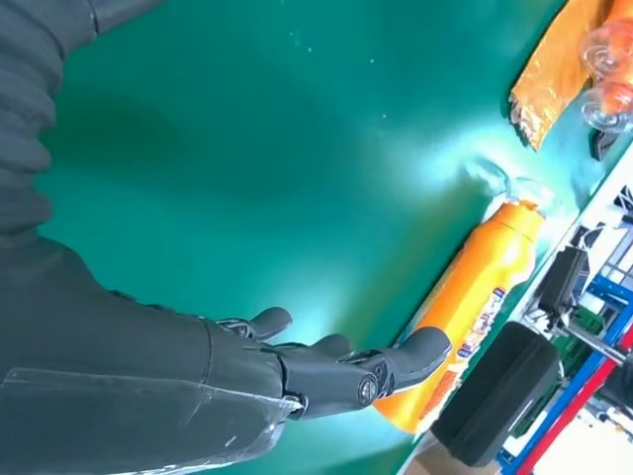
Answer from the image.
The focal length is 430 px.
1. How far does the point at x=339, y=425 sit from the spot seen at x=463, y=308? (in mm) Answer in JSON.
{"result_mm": 206}
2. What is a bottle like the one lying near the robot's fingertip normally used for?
Holding liquid
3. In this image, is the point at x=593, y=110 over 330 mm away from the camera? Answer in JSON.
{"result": true}
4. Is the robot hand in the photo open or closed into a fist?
Open
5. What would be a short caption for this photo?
Robot hand reaching over a green table
